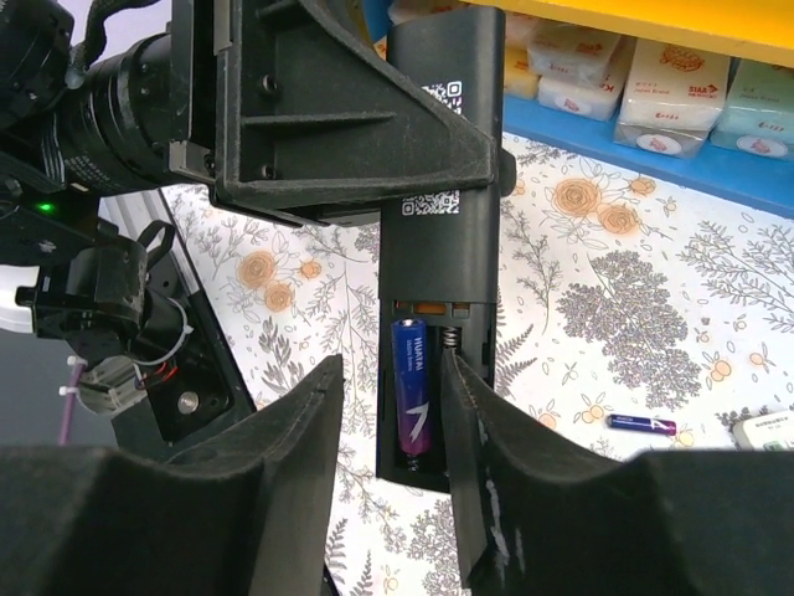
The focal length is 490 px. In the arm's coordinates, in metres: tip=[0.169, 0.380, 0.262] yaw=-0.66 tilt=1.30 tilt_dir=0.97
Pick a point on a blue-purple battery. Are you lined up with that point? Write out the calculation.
Blue-purple battery: pixel (410, 332)
Spot straight below the gripper: (397, 371)
Gap right in the picture ≈ 0.006 m
Gap up in the picture ≈ 0.011 m
Picture right, in the arm's axes = (cos(yaw), sin(yaw)) = (cos(-0.66), sin(-0.66)) = (0.790, -0.613)
Picture up, in the arm's axes = (-sin(yaw), cos(yaw)) = (0.613, 0.790)
Move = gap right × picture right + gap up × picture up = 0.006 × (0.790, -0.613) + 0.011 × (0.613, 0.790) = (0.011, 0.005) m
Target = tip + move = (0.169, 0.380) + (0.011, 0.005) = (0.180, 0.385) m
Length of the move = √(0.011² + 0.005²) = 0.012 m
Lined up (within 0.02 m)? 0.012 < 0.02, so yes
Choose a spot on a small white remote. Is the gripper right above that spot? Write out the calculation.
Small white remote: pixel (771, 433)
Spot straight below the gripper: (397, 371)
Gap right in the picture ≈ 0.200 m
Gap up in the picture ≈ 0.008 m, ignoring height (the point only appears below the landing spot because of the viewpoint)
Picture right, in the arm's axes = (cos(yaw), sin(yaw)) = (cos(-0.66), sin(-0.66)) = (0.790, -0.613)
Picture up, in the arm's axes = (-sin(yaw), cos(yaw)) = (0.613, 0.790)
Move = gap right × picture right + gap up × picture up = 0.200 × (0.790, -0.613) + 0.008 × (0.613, 0.790) = (0.163, -0.116) m
Target = tip + move = (0.169, 0.380) + (0.163, -0.116) = (0.332, 0.264) m
Length of the move = √(0.163² + (-0.116)²) = 0.200 m
Lined up (within 0.02 m)? 0.200 ≥ 0.02, so no
